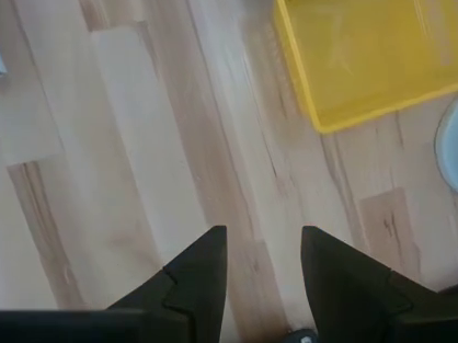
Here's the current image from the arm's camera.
The forward distance from the fingertips along the approach axis to the yellow bin at pixel <394, 37> is 228 millimeters.
With respect to the gripper tips, the lateral displacement of the yellow bin at pixel <394, 37> is 128 millimeters right.
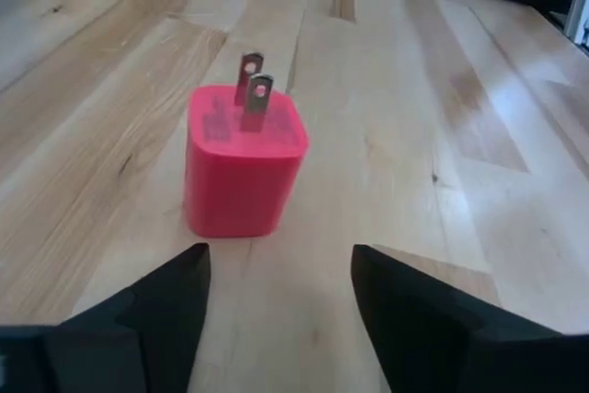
With respect to the gripper tips, the lateral displacement of the small pink-red plastic plug charger is 11 millimeters left.
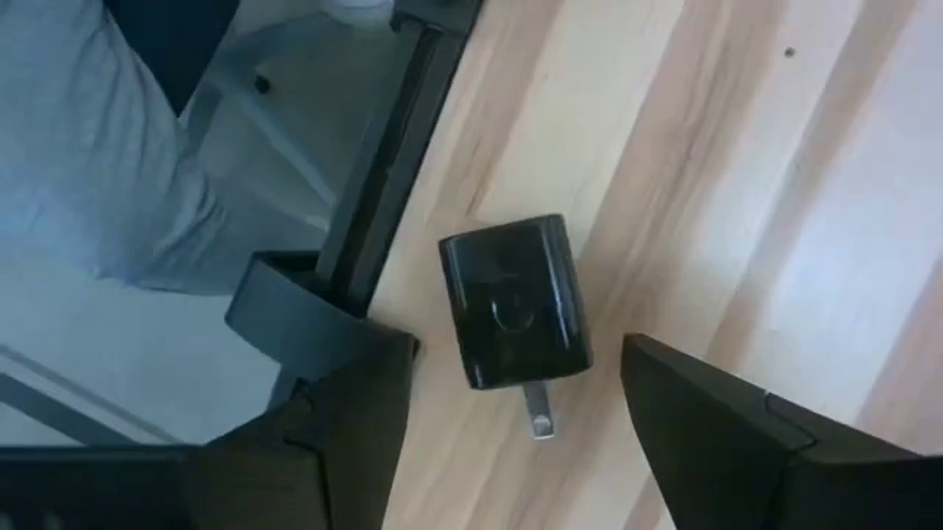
With respect to the gripper tips, the lateral displacement of the metal prong at pixel <540, 411> is 7 millimeters right.
